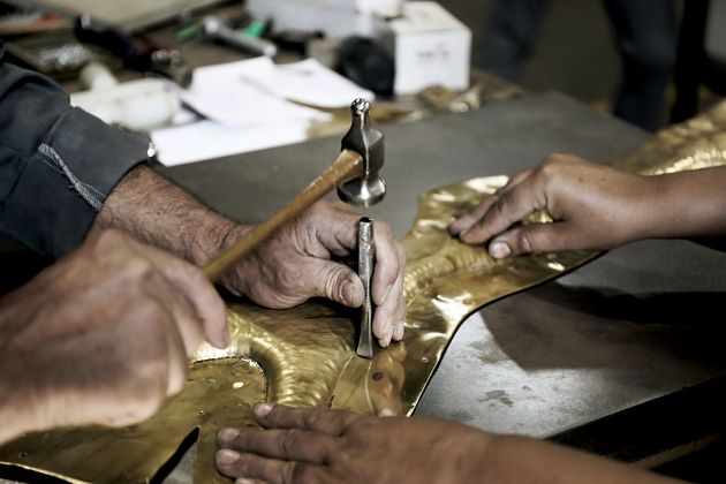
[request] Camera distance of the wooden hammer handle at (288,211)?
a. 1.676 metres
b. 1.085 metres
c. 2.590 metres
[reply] b
